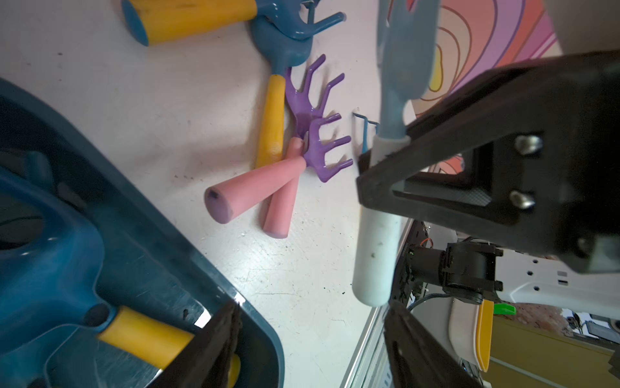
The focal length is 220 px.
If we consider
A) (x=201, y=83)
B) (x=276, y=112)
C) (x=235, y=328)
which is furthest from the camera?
(x=276, y=112)

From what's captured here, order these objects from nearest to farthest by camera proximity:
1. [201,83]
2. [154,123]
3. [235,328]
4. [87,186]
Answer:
[235,328], [87,186], [154,123], [201,83]

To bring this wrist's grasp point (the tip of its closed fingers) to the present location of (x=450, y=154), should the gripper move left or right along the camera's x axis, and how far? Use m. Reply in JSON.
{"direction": "right", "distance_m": 0.058}

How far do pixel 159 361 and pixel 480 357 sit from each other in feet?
2.42

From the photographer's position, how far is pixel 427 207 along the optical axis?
0.331 feet

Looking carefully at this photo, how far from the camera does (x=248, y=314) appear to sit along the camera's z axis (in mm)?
147

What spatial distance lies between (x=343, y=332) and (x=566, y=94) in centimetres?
31.8

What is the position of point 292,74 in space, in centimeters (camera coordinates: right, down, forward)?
(-2.1, -12.6, 25.3)

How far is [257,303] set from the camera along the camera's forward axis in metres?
0.21

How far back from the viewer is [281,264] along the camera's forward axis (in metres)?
0.23

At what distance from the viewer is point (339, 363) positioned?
0.962ft

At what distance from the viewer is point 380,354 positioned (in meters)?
0.36

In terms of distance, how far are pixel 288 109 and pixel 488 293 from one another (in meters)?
0.38

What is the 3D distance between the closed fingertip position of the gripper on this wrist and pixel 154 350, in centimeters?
11.6

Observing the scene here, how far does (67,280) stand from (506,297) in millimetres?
466

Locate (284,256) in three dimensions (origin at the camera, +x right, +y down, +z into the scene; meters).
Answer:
(-0.028, 0.067, 0.237)

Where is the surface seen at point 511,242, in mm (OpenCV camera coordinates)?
(86, 21, 93)

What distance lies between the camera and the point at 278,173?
0.593 feet

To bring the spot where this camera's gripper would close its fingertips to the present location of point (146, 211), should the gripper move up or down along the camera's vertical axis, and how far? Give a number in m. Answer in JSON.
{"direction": "up", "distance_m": 0.041}

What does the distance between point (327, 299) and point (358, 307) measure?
7.7cm

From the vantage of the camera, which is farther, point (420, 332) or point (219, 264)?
point (219, 264)

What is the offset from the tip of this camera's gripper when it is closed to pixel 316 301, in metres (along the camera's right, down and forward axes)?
(0.007, 0.077, 0.173)

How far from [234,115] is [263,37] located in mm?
82

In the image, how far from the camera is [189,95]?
6.88 inches

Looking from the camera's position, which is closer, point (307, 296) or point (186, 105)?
point (186, 105)

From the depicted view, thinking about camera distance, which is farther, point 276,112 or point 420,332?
point 276,112

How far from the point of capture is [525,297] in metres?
0.30
